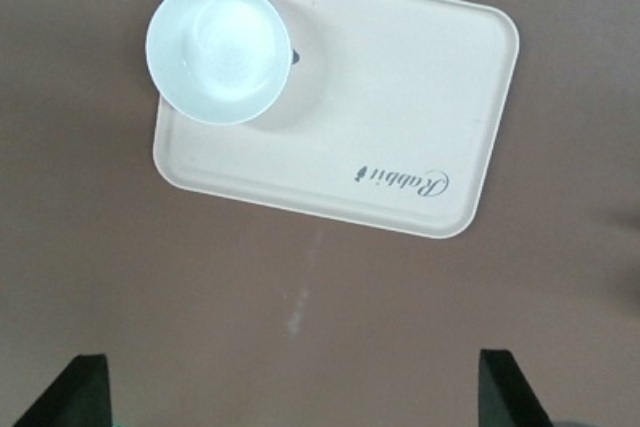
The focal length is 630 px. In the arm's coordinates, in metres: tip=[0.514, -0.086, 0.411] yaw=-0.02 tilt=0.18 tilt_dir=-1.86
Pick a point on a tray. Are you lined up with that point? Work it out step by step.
Tray: pixel (376, 137)
Going straight down, the gripper lands at: (346, 79)
Offset right in the image ≈ 0.026 m
Offset up in the image ≈ -0.054 m
Image right, in the arm's axes = (cos(yaw), sin(yaw)) = (cos(-0.02), sin(-0.02)) = (1.000, -0.020)
Image up, in the arm's axes = (-sin(yaw), cos(yaw)) = (0.020, 1.000)
Move = offset right · image right + offset up · image up = 0.026 · (1.000, -0.020) + (-0.054) · (0.020, 1.000) = (0.025, -0.055) m
Target = tip + move = (0.514, -0.086) + (0.025, -0.055) = (0.539, -0.141) m
Distance to move = √(0.025² + (-0.055)²) = 0.060 m
Lined up (within 0.02 m)? 0.060 ≥ 0.02, so no
